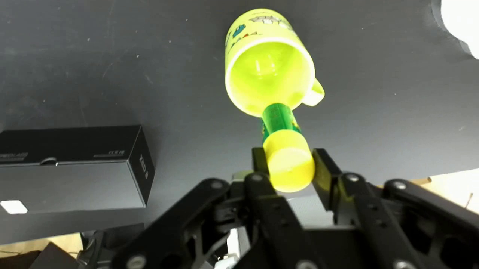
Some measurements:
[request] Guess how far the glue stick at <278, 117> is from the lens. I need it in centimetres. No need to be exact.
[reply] 19 centimetres
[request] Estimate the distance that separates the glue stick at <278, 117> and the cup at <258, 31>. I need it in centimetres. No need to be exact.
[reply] 10 centimetres
